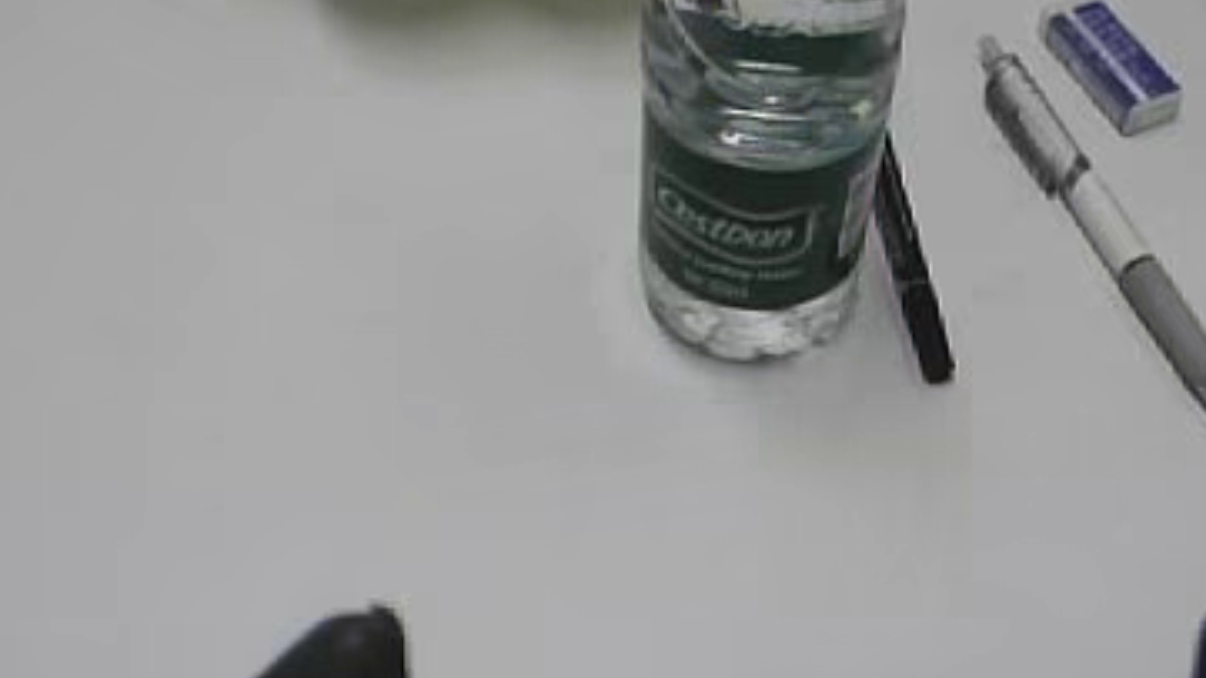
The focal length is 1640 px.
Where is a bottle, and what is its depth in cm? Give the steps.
Pixel: (776, 1)
Opposite edges: (643, 21), (903, 21)
Size in the image = 903 - 643 = 260 px
Physical size ≈ 5.6 cm
Depth = focal length · physical size / size in the image = 1640 · 5.6 / 260 = 35.3 cm
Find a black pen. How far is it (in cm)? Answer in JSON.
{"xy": [896, 218], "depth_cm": 44.6}
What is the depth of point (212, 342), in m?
0.417
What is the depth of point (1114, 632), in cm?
38.4
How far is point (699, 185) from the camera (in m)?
0.374
